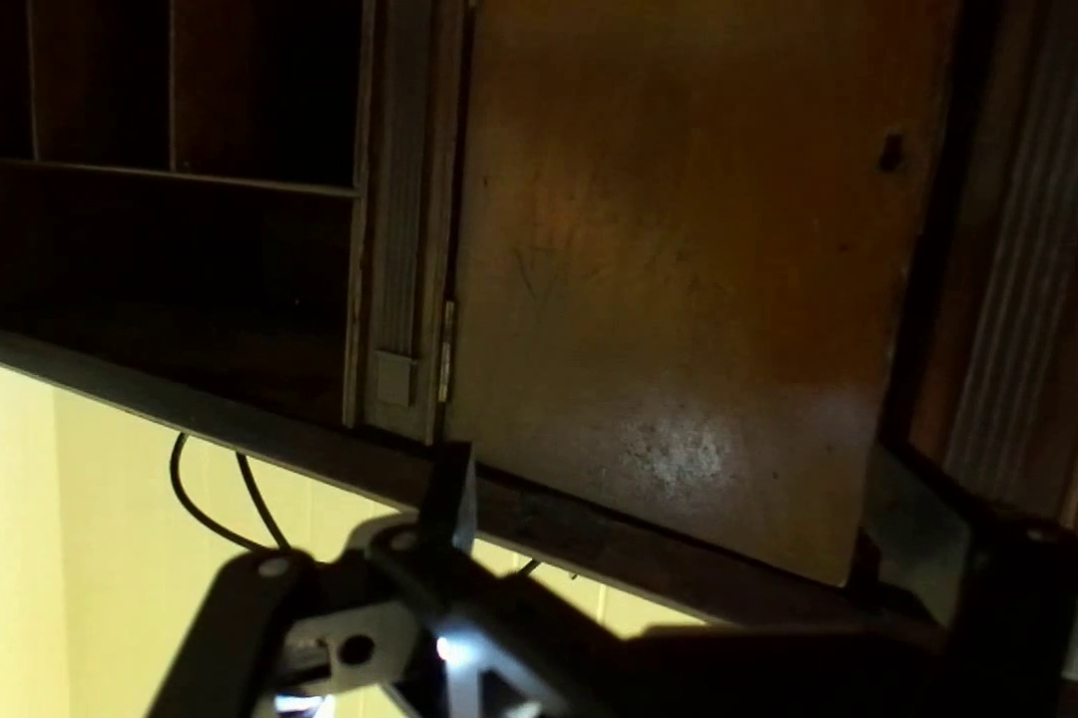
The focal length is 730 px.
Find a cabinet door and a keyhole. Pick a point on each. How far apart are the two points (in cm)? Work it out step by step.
Cabinet door: at (693, 259), depth ≈ 21.4 cm
Keyhole: at (891, 151), depth ≈ 18.2 cm
Gap across the image ≈ 4.8 cm
Depth gap = 21.4 - 18.2 = 3.2 cm
Distance = √(gap across the image² + depth gap²) = √(4.8² + 3.2²) = 5.8 cm
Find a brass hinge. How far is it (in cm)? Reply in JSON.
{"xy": [445, 350], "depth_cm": 26.9}
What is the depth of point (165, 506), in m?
0.850
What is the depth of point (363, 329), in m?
0.290
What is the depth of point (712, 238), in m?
0.210
